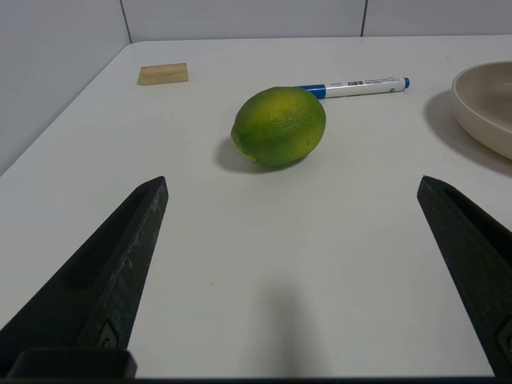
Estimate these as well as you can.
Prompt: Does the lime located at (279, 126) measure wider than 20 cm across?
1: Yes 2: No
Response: 2: No

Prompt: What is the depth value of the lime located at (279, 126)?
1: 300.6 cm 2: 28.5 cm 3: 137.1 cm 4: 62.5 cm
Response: 2: 28.5 cm

